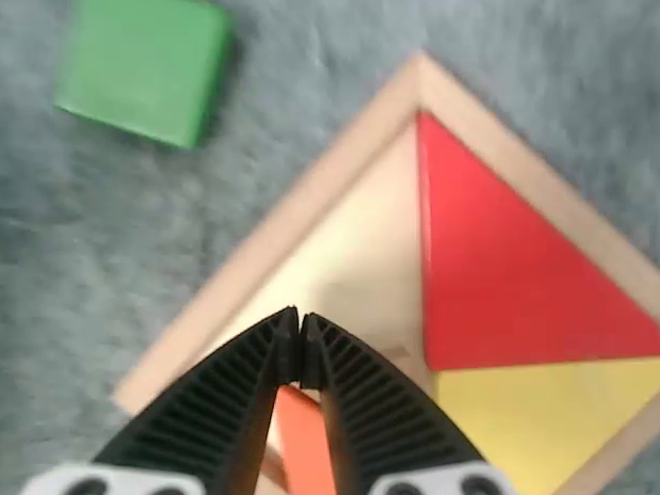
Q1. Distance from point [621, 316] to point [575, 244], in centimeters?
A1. 2.3 cm

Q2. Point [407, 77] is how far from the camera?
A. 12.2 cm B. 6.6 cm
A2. A

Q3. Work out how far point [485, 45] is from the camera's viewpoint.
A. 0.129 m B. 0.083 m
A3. A

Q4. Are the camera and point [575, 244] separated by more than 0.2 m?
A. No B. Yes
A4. A

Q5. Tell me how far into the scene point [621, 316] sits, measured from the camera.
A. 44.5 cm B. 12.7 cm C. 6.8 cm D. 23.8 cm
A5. B

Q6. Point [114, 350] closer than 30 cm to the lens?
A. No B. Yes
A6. B

